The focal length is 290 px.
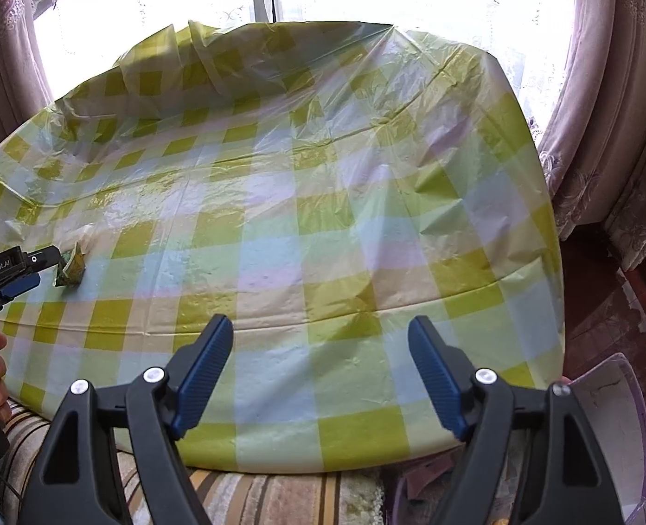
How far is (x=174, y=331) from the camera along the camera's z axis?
0.698 ft

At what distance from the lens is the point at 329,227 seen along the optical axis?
10.78 inches

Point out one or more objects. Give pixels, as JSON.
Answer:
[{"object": "striped cushion", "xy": [271, 512]}]

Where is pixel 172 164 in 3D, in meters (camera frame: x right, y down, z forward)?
(-0.233, -0.147, 0.377)

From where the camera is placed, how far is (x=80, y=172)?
40.6cm

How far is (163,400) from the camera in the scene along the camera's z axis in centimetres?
6.9

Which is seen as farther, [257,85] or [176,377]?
[257,85]

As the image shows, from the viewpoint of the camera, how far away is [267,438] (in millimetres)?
162

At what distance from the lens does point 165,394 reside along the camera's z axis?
7.1cm

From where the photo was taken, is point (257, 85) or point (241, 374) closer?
point (241, 374)

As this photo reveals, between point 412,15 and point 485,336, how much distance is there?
787 millimetres

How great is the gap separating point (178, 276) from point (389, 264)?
19.5 centimetres

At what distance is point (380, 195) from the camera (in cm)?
28.9

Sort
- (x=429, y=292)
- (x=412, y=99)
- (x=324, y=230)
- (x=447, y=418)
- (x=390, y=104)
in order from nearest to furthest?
1. (x=447, y=418)
2. (x=429, y=292)
3. (x=324, y=230)
4. (x=412, y=99)
5. (x=390, y=104)

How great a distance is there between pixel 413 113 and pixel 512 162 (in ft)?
0.495

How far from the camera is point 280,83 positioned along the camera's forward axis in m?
0.459

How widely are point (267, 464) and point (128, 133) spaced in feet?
2.054

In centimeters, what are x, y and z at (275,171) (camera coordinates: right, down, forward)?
(-5.9, -11.3, 33.9)
